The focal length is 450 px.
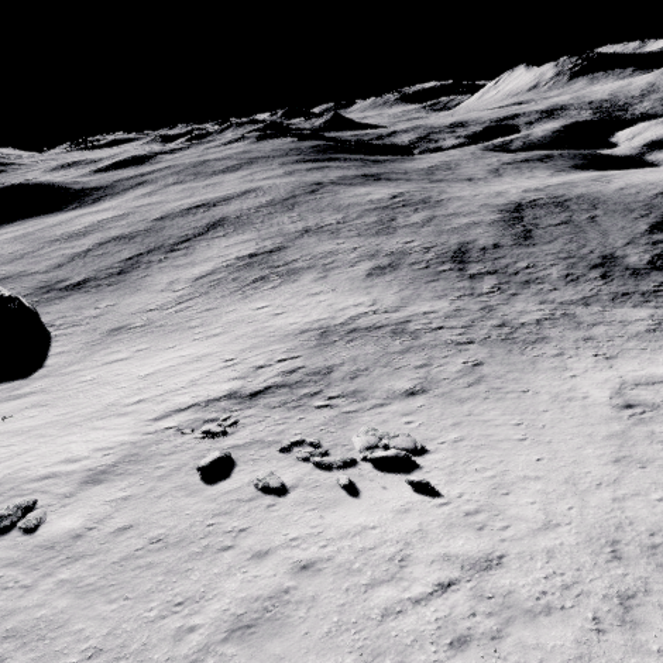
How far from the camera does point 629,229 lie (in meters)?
44.6

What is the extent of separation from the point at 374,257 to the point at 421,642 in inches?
1545

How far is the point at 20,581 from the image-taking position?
1018 cm

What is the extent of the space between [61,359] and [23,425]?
593 inches

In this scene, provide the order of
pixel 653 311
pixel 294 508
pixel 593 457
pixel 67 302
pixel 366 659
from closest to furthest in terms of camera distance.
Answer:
pixel 366 659, pixel 294 508, pixel 593 457, pixel 653 311, pixel 67 302

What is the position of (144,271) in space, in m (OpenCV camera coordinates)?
(-23.91, -7.64, 56.02)

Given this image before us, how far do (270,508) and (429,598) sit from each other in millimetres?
4954

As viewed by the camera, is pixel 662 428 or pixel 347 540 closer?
pixel 347 540

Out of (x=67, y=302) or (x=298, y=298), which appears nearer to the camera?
(x=298, y=298)

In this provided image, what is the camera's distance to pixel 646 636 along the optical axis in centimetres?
817

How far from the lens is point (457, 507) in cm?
1207

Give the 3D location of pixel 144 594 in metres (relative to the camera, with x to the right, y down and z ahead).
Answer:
(-4.07, 5.67, 9.61)

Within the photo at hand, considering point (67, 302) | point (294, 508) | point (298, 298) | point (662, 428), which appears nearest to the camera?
point (294, 508)

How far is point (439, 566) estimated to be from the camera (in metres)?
9.95

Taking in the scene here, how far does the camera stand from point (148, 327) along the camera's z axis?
124 feet

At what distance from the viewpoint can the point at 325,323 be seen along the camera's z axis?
2974cm

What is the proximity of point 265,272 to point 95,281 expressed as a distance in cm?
2498

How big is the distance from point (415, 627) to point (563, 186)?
221 ft

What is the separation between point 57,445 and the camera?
57.4 feet

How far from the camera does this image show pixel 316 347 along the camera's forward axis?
25.9 meters

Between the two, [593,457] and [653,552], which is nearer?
[653,552]

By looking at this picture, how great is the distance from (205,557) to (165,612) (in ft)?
5.24

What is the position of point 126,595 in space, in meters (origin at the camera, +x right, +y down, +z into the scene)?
(-4.46, 5.70, 9.59)
